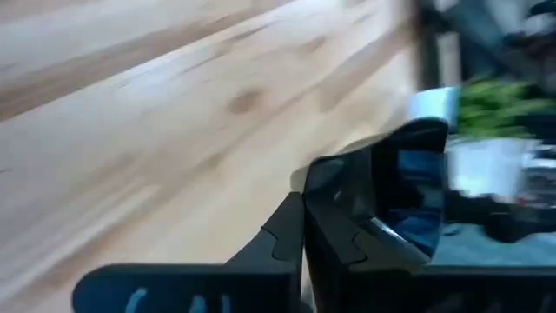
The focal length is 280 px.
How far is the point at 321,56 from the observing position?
0.33 metres

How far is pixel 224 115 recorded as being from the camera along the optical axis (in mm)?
253

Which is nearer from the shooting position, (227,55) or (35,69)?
(35,69)

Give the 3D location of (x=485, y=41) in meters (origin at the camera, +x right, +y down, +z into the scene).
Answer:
(0.332, -0.190, 0.450)

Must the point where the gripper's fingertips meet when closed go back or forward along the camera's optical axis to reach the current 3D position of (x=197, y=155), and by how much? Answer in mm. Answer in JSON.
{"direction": "forward", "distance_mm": 130}

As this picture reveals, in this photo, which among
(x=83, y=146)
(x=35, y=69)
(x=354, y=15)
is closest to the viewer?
(x=35, y=69)

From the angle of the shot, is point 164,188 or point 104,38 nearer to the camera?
point 104,38

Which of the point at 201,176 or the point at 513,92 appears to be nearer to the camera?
the point at 201,176

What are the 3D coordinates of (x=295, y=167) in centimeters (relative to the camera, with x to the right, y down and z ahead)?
(1.9, 1.0, 32.6)

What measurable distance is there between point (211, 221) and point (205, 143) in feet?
0.24

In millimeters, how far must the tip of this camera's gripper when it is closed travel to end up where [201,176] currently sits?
156

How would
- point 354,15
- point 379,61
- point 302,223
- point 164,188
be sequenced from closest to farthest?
point 302,223, point 164,188, point 354,15, point 379,61

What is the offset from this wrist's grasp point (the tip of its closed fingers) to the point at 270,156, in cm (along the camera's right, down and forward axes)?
(-2.0, -2.1, 18.8)

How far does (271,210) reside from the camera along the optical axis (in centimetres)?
30.7

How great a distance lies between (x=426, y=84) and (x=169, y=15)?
50.7cm

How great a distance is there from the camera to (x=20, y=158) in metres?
0.16

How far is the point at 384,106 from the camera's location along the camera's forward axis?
454 mm

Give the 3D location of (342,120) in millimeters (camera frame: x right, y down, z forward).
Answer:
(85, -52, 380)

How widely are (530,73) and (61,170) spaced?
594 mm

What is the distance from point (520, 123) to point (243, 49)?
0.44m

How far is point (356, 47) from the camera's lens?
38.1 cm

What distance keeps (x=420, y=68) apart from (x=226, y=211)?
0.47 metres

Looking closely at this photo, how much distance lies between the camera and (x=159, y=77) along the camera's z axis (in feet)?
0.69

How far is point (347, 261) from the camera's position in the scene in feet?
0.20

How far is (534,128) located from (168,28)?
53.0 cm

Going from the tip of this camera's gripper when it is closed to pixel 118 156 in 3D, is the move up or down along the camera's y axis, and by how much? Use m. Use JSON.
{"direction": "up", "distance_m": 0.020}

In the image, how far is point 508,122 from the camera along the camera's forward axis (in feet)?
1.41
